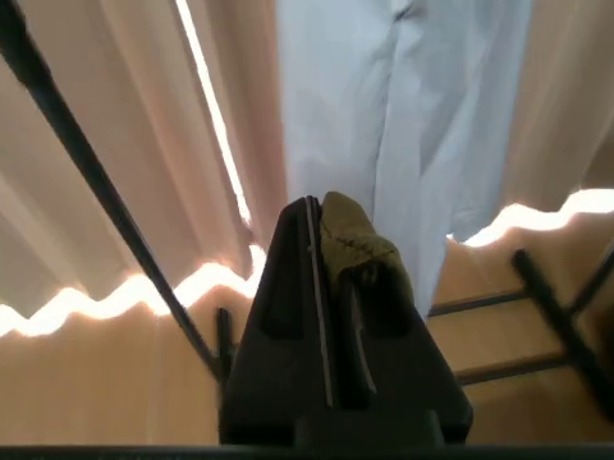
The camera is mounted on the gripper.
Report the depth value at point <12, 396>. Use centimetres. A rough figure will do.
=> 90 centimetres.
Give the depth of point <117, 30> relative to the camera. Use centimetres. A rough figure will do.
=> 52 centimetres.
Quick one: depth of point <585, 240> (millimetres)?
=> 983 millimetres.
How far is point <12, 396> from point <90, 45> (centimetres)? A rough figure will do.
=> 82 centimetres.
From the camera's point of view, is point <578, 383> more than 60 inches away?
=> No.
